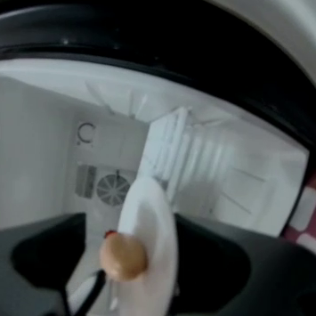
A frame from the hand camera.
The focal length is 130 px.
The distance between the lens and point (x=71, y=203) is 28.6 cm.
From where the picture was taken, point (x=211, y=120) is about 13.5 cm away.
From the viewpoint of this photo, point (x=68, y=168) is 26.7 cm away.
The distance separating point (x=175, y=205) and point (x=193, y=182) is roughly 7.4 cm.
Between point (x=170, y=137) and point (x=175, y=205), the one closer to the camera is point (x=170, y=137).
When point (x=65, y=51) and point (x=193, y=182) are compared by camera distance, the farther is point (x=193, y=182).
